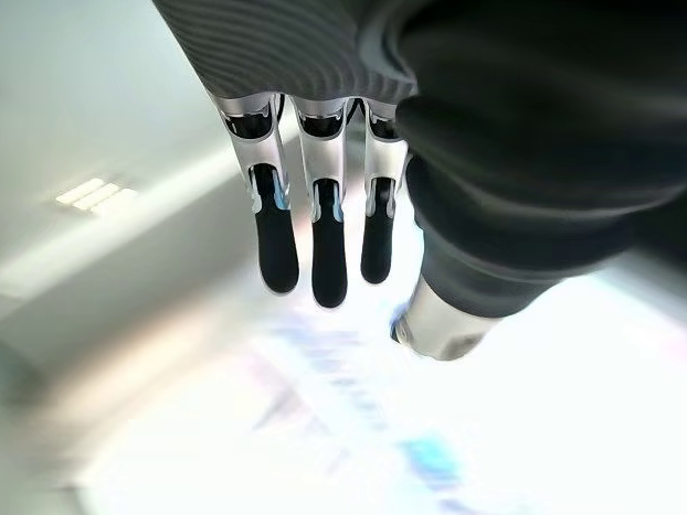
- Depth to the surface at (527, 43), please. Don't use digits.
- Three inches.
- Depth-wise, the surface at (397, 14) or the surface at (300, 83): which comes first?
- The surface at (397, 14).
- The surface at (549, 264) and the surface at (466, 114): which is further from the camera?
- The surface at (549, 264).
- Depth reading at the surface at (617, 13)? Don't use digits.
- Four inches.
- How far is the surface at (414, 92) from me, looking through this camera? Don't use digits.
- Four inches.
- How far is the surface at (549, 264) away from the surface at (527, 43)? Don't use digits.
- Three inches.
